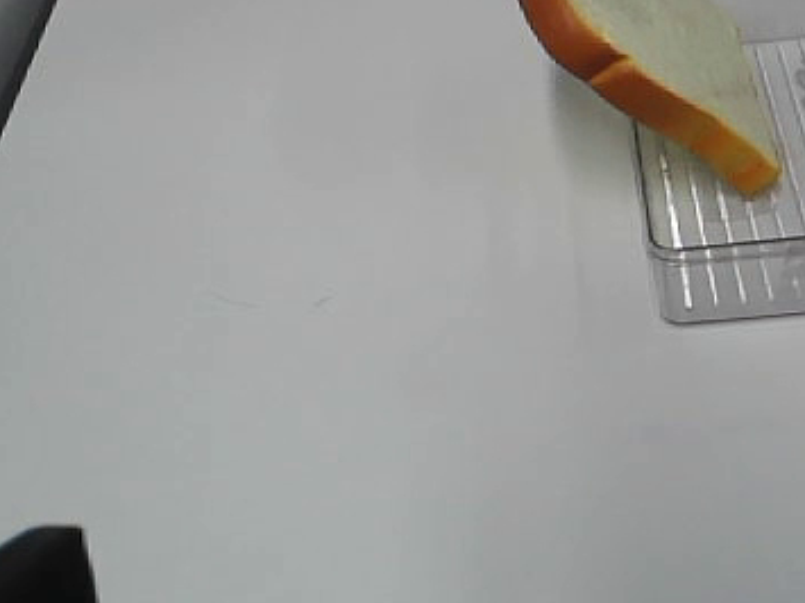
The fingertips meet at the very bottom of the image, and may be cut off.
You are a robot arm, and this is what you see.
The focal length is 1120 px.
Is the bread at (617,19) left or right of the gripper, and by how much?
[a] 4.6 centimetres left
[b] 4.6 centimetres right
[b] 4.6 centimetres right
Along the gripper's axis, how far is the bread at (617,19) ahead of the jaws?
[a] 35.0 centimetres
[b] 60.2 centimetres
[a] 35.0 centimetres
Estimate the vertical offset, in the tool frame, from the end-effector axis to the bread at (617,19).
[a] 2.1 centimetres down
[b] 2.1 centimetres up
[b] 2.1 centimetres up
